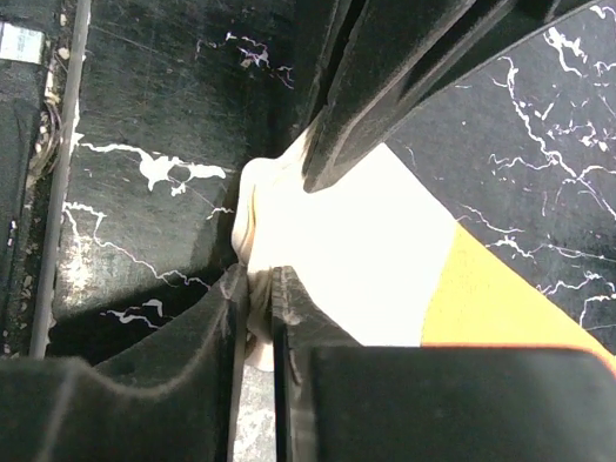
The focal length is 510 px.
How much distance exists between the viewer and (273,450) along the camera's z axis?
0.158 meters

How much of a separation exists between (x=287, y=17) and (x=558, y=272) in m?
0.197

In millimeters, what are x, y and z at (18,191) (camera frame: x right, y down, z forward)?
(-71, -10, 120)

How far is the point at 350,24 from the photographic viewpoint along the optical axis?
12.8 centimetres

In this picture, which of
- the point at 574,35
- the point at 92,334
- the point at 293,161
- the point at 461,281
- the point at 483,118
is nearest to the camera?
the point at 92,334

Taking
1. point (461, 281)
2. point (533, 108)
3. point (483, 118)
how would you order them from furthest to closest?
point (533, 108) → point (483, 118) → point (461, 281)

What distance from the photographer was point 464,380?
0.109 ft

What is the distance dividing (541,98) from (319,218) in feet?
0.584

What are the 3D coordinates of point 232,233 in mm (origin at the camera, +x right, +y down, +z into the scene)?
(-23, 1, 154)

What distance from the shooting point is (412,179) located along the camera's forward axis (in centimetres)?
20.0

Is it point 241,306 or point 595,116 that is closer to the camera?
point 241,306

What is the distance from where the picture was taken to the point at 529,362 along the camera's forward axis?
0.112 feet

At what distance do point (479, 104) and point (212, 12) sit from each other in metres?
0.140

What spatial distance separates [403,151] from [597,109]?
187mm

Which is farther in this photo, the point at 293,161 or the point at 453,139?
the point at 453,139

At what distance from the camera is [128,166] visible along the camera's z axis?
13.6cm

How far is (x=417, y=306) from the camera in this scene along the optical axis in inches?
7.70

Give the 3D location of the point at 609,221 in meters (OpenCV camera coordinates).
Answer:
(0.183, -0.006, 0.317)

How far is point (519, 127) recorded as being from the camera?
261 mm

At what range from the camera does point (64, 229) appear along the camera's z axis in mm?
124

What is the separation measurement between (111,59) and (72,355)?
0.079 metres

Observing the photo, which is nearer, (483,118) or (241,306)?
(241,306)
